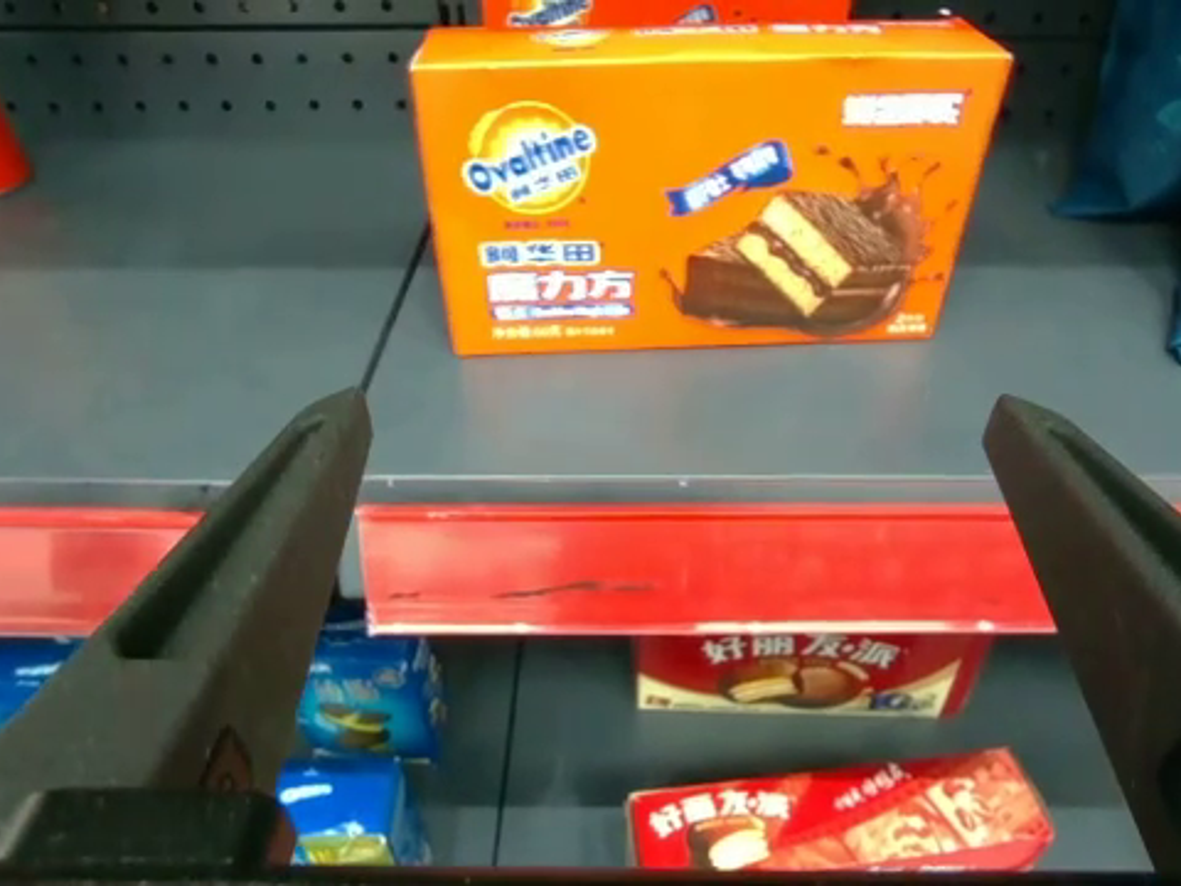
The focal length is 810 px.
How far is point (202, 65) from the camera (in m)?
0.466
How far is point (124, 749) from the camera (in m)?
0.065
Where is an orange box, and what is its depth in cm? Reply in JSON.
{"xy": [697, 180], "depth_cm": 30.7}
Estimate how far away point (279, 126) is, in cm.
48.0
